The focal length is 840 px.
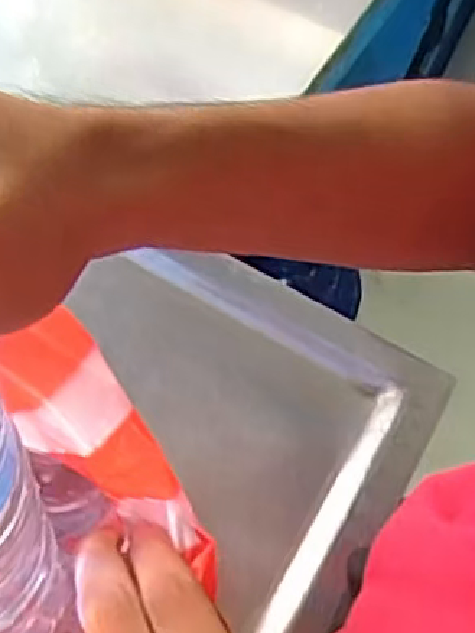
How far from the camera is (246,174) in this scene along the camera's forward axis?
0.226 m

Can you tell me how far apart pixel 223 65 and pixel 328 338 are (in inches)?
11.49

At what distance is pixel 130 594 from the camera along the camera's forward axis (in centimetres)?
24.6

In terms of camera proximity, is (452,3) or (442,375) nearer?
(442,375)

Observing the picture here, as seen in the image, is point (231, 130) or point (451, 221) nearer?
point (231, 130)

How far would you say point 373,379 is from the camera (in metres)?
0.552

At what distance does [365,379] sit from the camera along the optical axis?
55.2 cm

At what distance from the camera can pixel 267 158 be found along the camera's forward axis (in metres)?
0.237

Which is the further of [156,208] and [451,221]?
[451,221]

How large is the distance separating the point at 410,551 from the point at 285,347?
8.31 inches

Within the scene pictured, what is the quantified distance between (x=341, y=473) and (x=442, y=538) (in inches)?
6.38

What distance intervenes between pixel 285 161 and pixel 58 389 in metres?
0.098

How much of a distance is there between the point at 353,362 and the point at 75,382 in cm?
31.7

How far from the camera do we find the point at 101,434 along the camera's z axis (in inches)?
10.45

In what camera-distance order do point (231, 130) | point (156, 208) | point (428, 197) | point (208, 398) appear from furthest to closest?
point (208, 398) > point (428, 197) > point (231, 130) > point (156, 208)

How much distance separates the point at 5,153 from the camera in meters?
0.156

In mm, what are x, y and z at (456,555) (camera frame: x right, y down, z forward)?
(86, 94, 344)

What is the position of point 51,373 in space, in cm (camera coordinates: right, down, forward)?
(-5.9, 1.8, 26.1)

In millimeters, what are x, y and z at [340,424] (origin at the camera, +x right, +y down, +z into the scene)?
(63, 67, 537)

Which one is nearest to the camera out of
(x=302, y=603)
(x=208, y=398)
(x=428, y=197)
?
(x=428, y=197)

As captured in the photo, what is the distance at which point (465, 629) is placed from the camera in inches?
12.10

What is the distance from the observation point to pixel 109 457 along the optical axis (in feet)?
0.878

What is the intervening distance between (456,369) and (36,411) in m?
0.359
